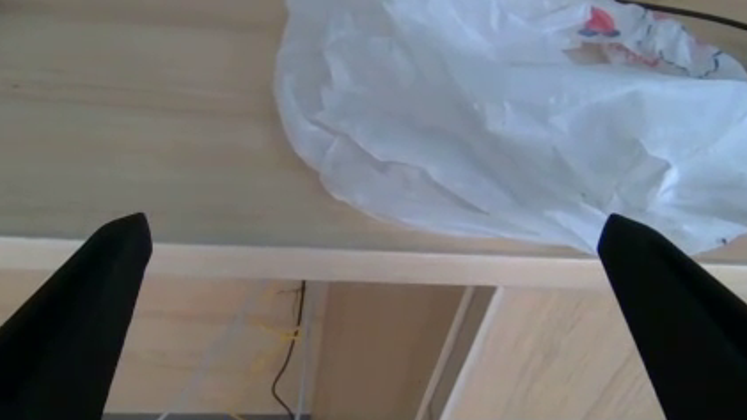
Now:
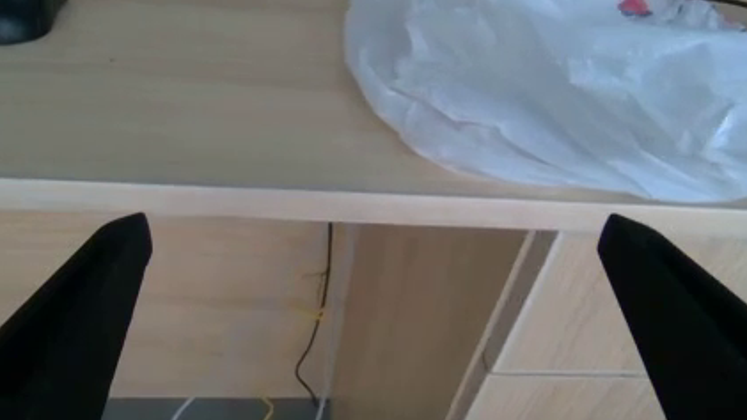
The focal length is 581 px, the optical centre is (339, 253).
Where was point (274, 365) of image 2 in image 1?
[249, 382]
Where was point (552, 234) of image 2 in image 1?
[491, 290]
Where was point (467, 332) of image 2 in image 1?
[416, 377]
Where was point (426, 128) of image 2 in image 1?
[347, 169]
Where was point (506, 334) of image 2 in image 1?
[450, 387]
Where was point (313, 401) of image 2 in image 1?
[290, 419]
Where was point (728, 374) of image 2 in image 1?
on the gripper
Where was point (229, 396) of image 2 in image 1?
[206, 411]
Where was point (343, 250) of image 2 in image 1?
hidden
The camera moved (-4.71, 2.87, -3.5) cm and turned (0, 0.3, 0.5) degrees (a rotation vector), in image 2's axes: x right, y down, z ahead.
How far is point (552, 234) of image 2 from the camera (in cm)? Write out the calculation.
In image 1: (491, 290)
Lens distortion: small
Without the rotation = (491, 290) rotated by (0, -0.3, -0.5) degrees = (488, 289)
Disparity in x = 488 − 552 = -64 px
Pixels from centre = 488 − 339 = 149 px
Depth = (focal length × move right − pixels from centre × move ahead) ÷ disparity = (581 × (-4.71) − 149 × (-3.5)) ÷ (-64) = (-2736.51 − (-521.5)) ÷ (-64) = -2215.01 ÷ (-64) = 34.6 cm
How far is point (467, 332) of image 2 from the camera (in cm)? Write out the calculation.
In image 1: (416, 377)
Lens distortion: small
Without the rotation = (416, 377) rotated by (0, -0.3, -0.5) degrees = (414, 376)
Disparity in x = 414 − 467 = -53 px
Pixels from centre = 414 − 339 = 75 px
Depth = (focal length × move right − pixels from centre × move ahead) ÷ disparity = (581 × (-4.71) − 75 × (-3.5)) ÷ (-53) = (-2736.51 − (-262.5)) ÷ (-53) = -2474.01 ÷ (-53) = 46.7 cm
